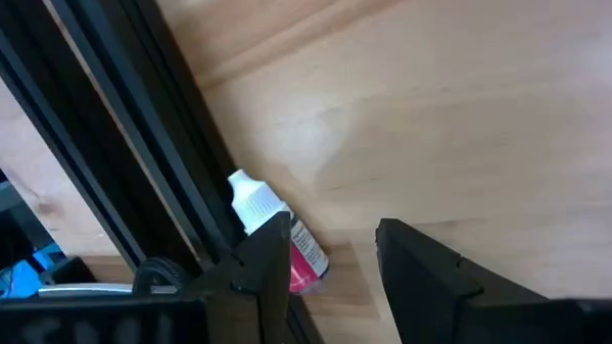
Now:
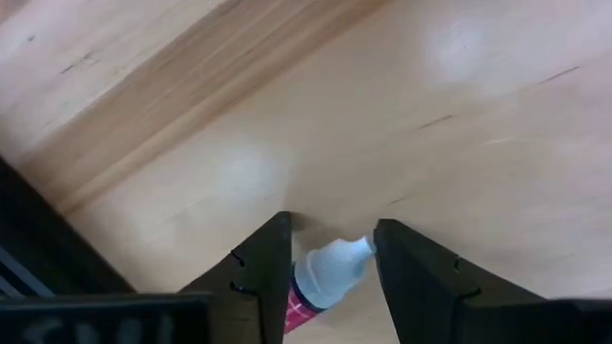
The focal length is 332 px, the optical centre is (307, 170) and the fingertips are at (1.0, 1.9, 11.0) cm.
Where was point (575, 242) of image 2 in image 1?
out of view
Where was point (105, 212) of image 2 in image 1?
[244, 94]
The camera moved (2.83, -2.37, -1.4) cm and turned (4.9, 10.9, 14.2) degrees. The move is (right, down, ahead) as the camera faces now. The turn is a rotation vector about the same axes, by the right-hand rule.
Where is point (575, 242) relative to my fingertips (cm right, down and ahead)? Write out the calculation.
Same point in image 1: out of view, so can't triangulate
Estimated depth ≈ 9.9 cm
Right of the camera = (x − centre x) × depth / focal length = (575 − 307) × 9.9 / 332 = 8.0 cm
Down from the camera = (y − centre y) × depth / focal length = (242 − 170) × 9.9 / 332 = 2.1 cm
Offset = (right, down, depth) − fingertips = (8.0, 2.1, 9.9) − (1.0, 1.9, 11.0) = (7.0, 0.2, -1.1) cm
Between the fingers? no
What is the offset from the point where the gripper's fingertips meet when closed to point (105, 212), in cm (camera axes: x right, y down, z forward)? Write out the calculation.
Same point in image 1: (244, 94)
Lens distortion: small
Without the rotation = (244, 94) rotated by (-4.9, -10.9, -14.2) degrees = (163, 146)
Shift in y = 146 − 212 = -66 px
Pixels from centre = 146 − 170 = -24 px
Depth = (focal length × move down − pixels from centre × move ahead) / shift = (332 × (-2.37) − (-24) × (-1.4)) / (-66) = (-786.84 − 33.6) / (-66) = -820.44 / (-66) = 12.4 cm
Right of the camera = (x − centre x) × depth / focal length = (105 − 307) × 12.4 / 332 = -7.5 cm
Down from the camera = (y − centre y) × depth / focal length = (212 − 170) × 12.4 / 332 = 1.6 cm
Offset = (right, down, depth) − fingertips = (-7.5, 1.6, 12.4) − (1.0, 1.9, 11.0) = (-8.5, -0.3, 1.4) cm
Between the fingers? no
